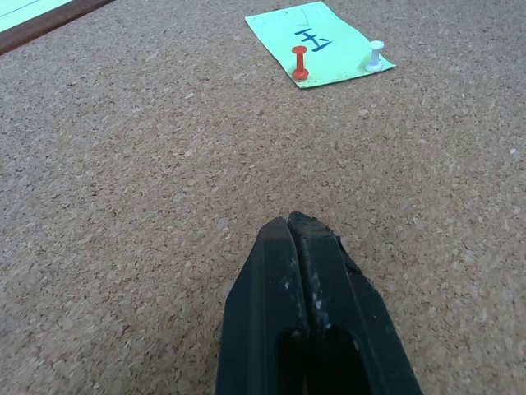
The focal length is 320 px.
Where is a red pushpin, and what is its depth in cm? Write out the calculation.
Position in the image: (301, 62)
Opposite edges: (300, 46), (300, 80)
Span in the image = 80 - 46 = 34 px
Real span ≈ 1.5 cm
Distance = focal length · real span / span in the image = 320 · 1.5 / 34 = 14.1 cm
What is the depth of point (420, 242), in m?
0.102
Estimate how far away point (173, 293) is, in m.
0.093
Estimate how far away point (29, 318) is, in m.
0.089
